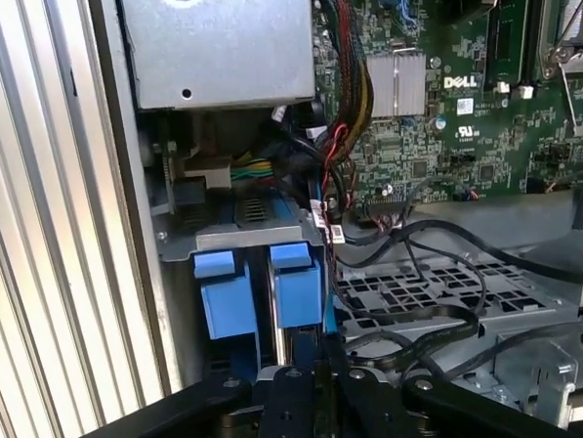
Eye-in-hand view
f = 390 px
farther target (the disk at column 294, row 284, the grey drive cage at column 432, row 284) ... The grey drive cage
Euclidean the grey drive cage at column 432, row 284–the point at column 543, row 162 ... 0.14 m
the point at column 51, row 414 distance to camera ... 0.33 m
depth reading for the point at column 307, row 377 ... 0.10 m
the point at column 493, row 328 depth (from camera) ... 0.26 m
3D dist the point at column 493, row 328 to the disk at column 294, row 284 ... 0.17 m
camera depth of the point at column 500, row 301 ... 0.28 m
